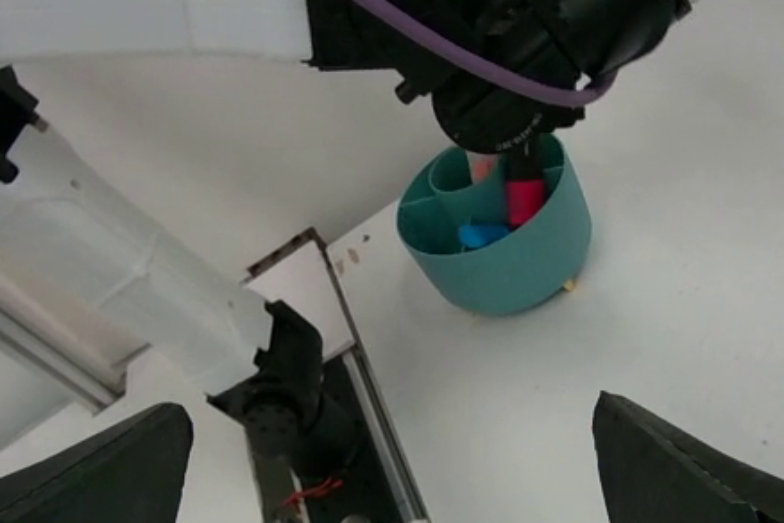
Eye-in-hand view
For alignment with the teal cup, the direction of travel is right.
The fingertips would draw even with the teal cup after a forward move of 29.1 centimetres.
